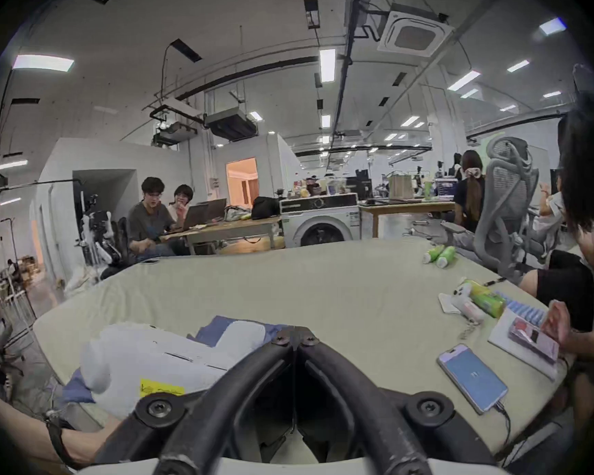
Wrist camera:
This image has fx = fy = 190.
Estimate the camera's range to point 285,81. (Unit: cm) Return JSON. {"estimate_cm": 555.3}
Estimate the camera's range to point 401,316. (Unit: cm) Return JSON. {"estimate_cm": 39.9}
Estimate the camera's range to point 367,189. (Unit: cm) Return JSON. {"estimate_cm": 777.5}
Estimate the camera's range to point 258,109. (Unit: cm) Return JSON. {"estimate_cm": 701.9}
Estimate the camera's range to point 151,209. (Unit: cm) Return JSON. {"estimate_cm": 143.2}
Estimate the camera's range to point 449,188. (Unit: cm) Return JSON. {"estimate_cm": 147.0}
